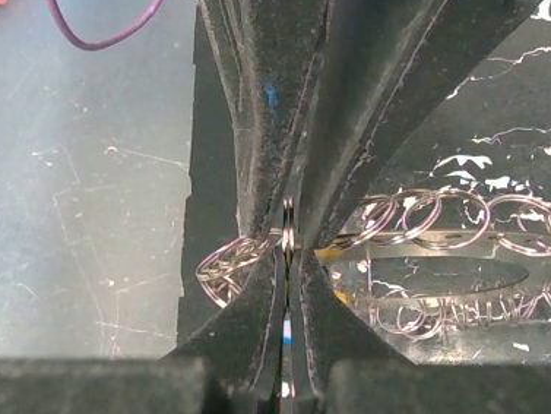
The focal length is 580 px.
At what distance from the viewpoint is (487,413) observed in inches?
1.23

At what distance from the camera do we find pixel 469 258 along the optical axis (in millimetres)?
350

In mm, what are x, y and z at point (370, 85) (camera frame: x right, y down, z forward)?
(17, -22, 103)

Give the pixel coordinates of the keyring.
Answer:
(288, 226)

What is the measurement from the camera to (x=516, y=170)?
0.351 meters

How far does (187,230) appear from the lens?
0.461 meters

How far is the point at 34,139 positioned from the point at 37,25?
0.148 m

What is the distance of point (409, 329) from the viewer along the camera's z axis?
357 mm

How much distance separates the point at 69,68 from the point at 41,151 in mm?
92

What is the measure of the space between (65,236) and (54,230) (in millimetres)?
17

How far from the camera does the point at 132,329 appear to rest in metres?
0.463

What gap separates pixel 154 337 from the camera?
451mm

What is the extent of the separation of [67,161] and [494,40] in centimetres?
52.1

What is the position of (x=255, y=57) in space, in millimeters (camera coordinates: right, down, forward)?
(-3, -26, 98)

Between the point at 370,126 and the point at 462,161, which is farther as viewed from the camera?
the point at 462,161

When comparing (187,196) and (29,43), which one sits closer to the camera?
(187,196)

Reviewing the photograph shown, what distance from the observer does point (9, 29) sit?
0.673m

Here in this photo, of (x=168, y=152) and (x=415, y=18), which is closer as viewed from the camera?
(x=415, y=18)
